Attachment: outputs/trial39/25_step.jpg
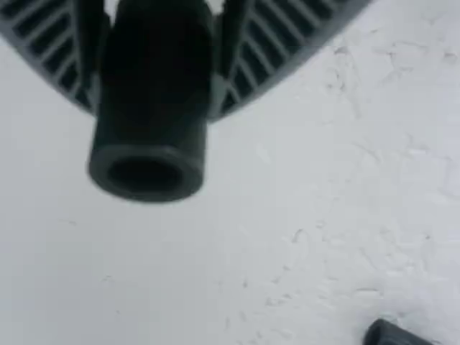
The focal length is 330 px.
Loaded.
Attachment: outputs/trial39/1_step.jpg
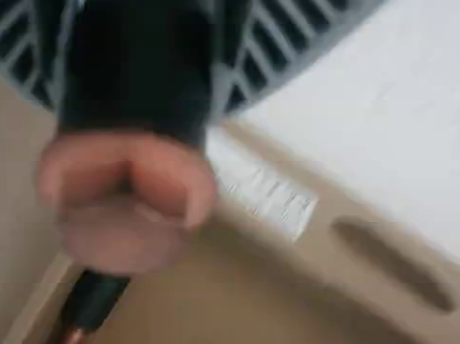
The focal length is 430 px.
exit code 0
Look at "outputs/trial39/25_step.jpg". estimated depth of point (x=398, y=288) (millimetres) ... 237
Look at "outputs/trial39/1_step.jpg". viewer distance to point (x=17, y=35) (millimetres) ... 72
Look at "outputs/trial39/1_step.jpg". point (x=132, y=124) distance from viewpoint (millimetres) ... 65
